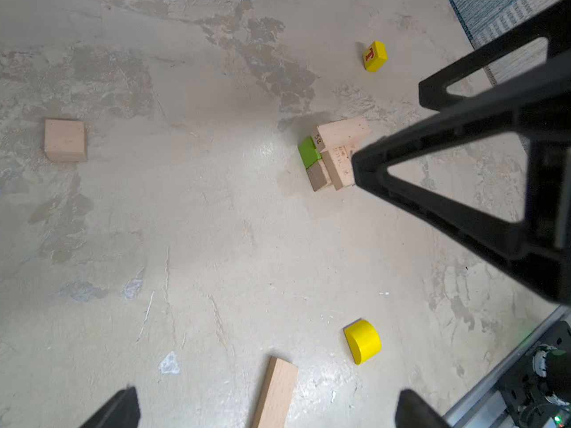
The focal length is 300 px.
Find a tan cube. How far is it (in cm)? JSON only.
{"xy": [65, 144], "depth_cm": 25.9}
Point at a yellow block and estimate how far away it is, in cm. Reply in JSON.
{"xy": [362, 336], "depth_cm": 31.9}
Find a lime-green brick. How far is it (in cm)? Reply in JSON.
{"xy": [309, 153], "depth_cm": 36.2}
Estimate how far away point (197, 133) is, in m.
0.33
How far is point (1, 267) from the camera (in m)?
0.23
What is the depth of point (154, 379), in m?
0.25
